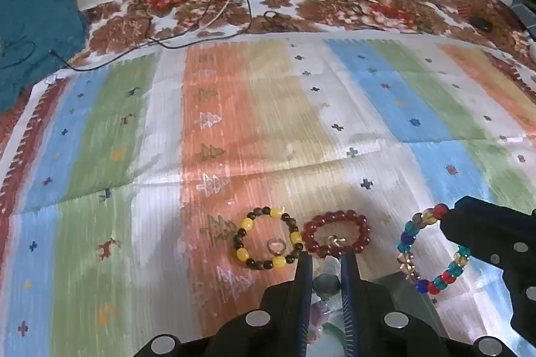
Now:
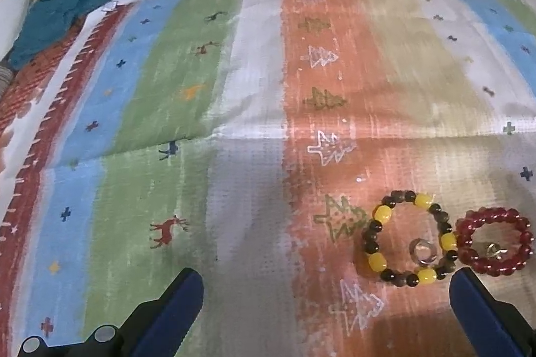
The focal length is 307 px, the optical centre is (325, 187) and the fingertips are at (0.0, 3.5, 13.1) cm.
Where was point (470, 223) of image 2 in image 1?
[313, 224]
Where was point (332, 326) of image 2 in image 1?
[212, 296]
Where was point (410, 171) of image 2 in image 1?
[267, 193]
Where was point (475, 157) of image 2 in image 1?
[319, 178]
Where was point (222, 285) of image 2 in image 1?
[143, 279]
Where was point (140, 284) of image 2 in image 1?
[90, 287]
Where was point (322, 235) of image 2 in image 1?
[206, 240]
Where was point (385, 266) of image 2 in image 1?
[248, 256]
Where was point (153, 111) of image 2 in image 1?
[92, 169]
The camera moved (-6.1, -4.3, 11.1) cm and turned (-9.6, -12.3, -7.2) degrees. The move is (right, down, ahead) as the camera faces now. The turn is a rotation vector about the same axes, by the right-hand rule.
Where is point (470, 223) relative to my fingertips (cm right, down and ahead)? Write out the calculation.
Same point in image 1: (313, 224)
Lens distortion: too large to triangulate
Depth ≈ 23.3 cm
Right of the camera ≈ 12.0 cm
Down from the camera ≈ 3.0 cm
Offset = (right, down, depth) - fingertips = (12.0, 3.0, 23.3) - (0.0, 3.5, 13.1) = (12.0, -0.5, 10.2) cm
Between the fingers? no
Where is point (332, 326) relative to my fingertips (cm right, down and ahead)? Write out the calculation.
Same point in image 1: (212, 296)
Lens distortion: large, but it mostly cancels out here
With the camera's turn undone = (212, 296) rotated by (9.6, 12.3, 7.2) degrees = (277, 227)
Disparity in y = 227 - 326 = -99 px
Pixels from centre = 227 - 187 = 40 px
Depth = (focal length · move down - pixels from centre · move ahead) / disparity = (307 · (-4.3) - 40 · 11.1) / (-99) = (-1320.1 - 444) / (-99) = -1764.1 / (-99) = 17.8 cm
Right of the camera ≈ 0.4 cm
Down from the camera ≈ 8.7 cm
Offset = (right, down, depth) - fingertips = (0.4, 8.7, 17.8) - (0.0, 3.5, 13.1) = (0.4, 5.2, 4.7) cm
Between the fingers? no
